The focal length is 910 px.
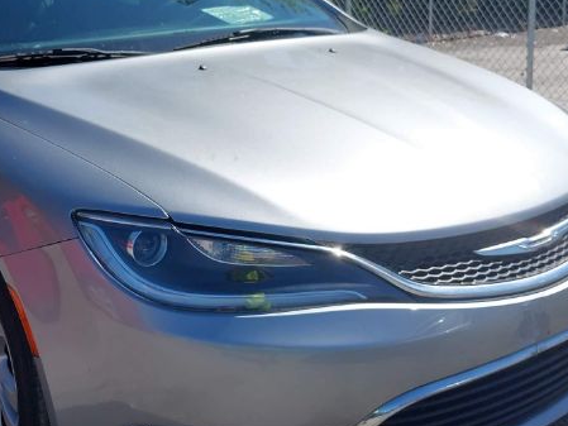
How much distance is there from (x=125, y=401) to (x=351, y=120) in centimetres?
102

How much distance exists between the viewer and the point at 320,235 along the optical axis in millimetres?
2098

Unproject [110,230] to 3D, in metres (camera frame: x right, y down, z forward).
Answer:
(-0.41, 0.04, 2.12)

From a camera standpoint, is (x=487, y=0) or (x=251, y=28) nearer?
(x=251, y=28)

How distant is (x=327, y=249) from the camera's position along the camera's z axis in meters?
2.10

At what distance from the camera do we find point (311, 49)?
3321 mm

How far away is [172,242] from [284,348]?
0.35 meters

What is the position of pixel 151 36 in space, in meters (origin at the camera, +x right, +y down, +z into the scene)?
(-0.47, -0.63, 3.17)

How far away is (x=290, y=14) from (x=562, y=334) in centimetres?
182

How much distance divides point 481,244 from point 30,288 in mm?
1103

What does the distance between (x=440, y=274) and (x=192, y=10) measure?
1.68 metres

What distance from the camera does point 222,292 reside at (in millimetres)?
2055

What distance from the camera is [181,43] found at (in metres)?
3.17

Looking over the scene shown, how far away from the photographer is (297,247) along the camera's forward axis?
209 centimetres

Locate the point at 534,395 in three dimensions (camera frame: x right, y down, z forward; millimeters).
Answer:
(642, 466, 2439)

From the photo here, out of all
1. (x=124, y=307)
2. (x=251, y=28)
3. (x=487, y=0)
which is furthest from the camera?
(x=487, y=0)

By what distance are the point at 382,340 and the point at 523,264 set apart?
486 mm

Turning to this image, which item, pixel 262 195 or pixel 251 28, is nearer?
pixel 262 195

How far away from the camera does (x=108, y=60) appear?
2948 mm

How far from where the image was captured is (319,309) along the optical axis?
2.06m

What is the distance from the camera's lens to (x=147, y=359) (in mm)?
2041

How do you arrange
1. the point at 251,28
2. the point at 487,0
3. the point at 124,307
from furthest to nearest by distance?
the point at 487,0 → the point at 251,28 → the point at 124,307
